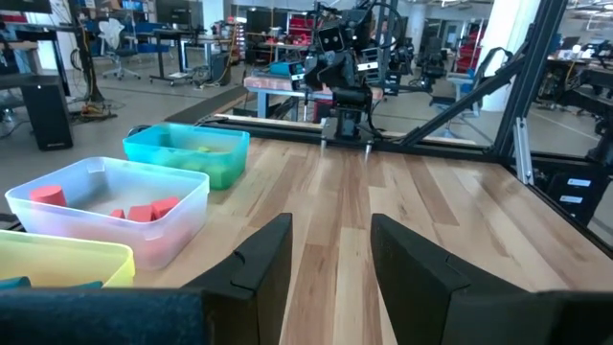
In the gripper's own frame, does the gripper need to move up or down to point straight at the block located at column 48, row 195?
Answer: Move down.
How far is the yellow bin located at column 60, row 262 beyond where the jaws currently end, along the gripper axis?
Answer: Estimated 12.7 centimeters.
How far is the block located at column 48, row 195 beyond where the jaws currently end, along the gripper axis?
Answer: Estimated 21.0 centimeters.
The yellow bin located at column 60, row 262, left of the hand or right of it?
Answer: Going by the photo, left.
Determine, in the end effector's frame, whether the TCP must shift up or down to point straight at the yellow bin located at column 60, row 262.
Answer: Shift down.
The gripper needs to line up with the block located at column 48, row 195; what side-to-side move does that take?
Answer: It's 29.5 centimeters left.
